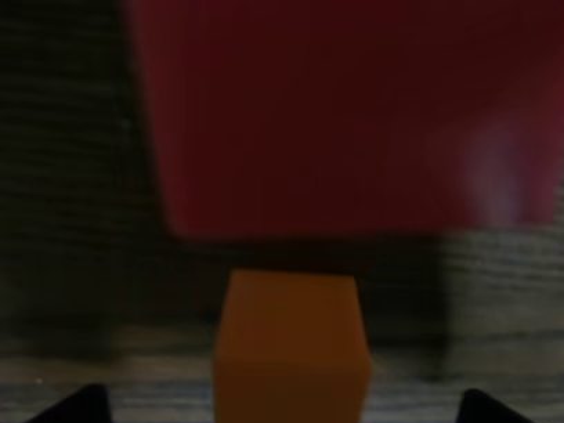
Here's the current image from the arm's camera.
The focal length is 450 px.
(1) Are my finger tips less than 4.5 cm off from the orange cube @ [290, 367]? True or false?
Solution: true
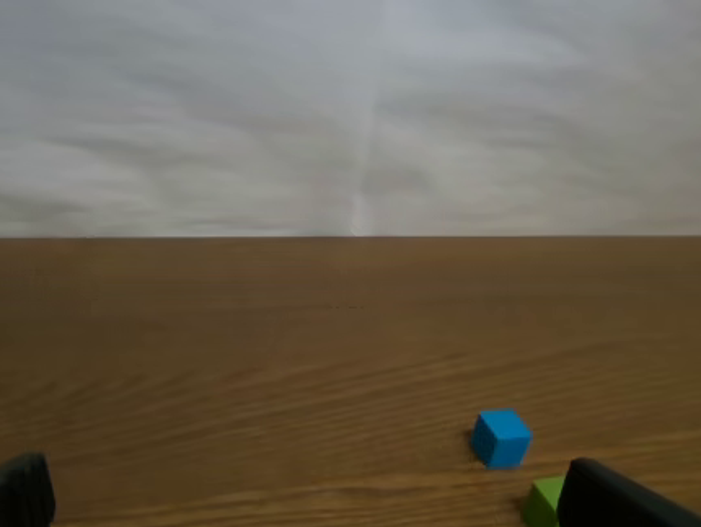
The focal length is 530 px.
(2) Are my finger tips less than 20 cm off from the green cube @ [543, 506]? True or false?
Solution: false
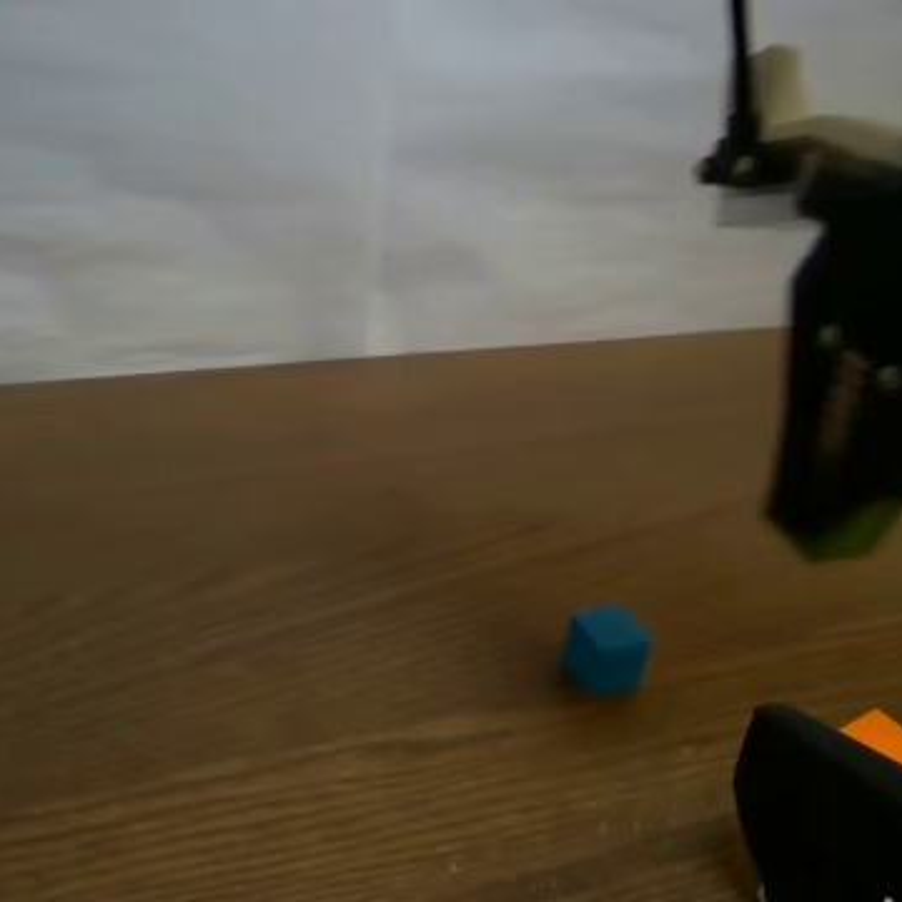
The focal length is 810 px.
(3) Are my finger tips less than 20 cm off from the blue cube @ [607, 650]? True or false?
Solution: false
